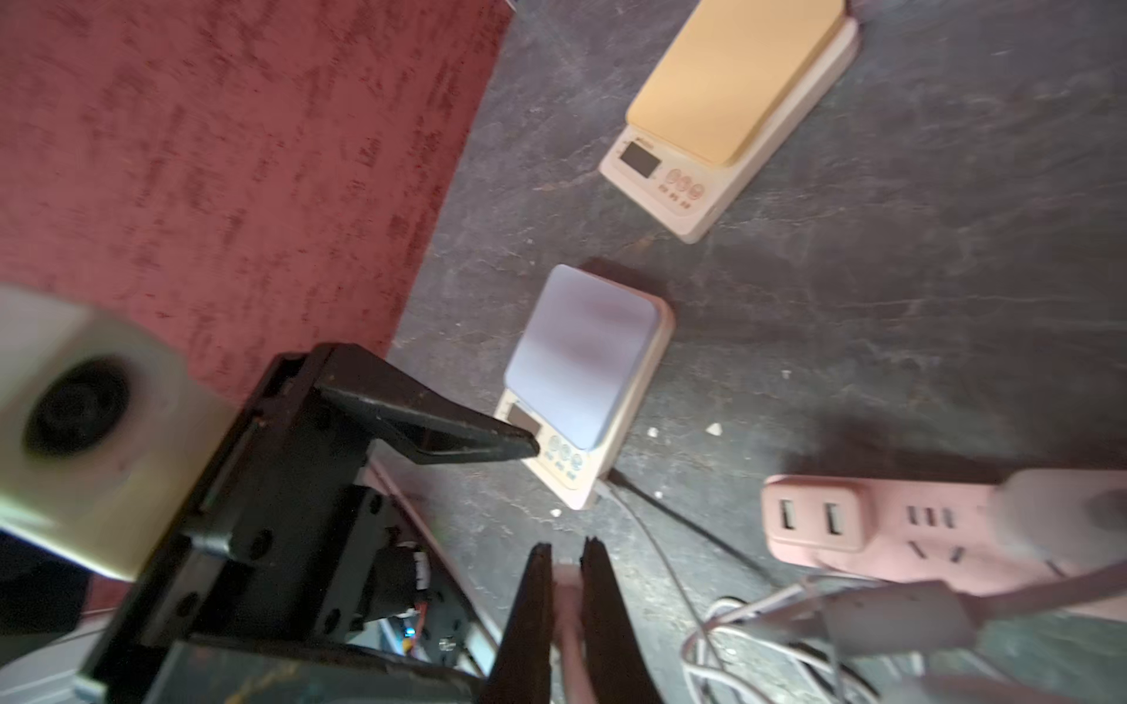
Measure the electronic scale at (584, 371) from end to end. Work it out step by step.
Real size ≈ 17.4 cm
Edge pixels: (533, 473), (620, 284)
Size in the image = √((620 − 533)² + (473 − 284)²) = 208 px
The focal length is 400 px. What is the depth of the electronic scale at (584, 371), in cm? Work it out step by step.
Depth = focal length × real size ÷ size in the image = 400 × 17.4 ÷ 208 = 33.5 cm
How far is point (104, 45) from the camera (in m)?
0.392
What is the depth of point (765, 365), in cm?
27.5
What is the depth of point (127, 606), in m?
0.108
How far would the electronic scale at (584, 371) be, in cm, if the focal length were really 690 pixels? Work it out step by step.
Depth = focal length × real size ÷ size in the image = 690 × 17.4 ÷ 208 = 57.7 cm
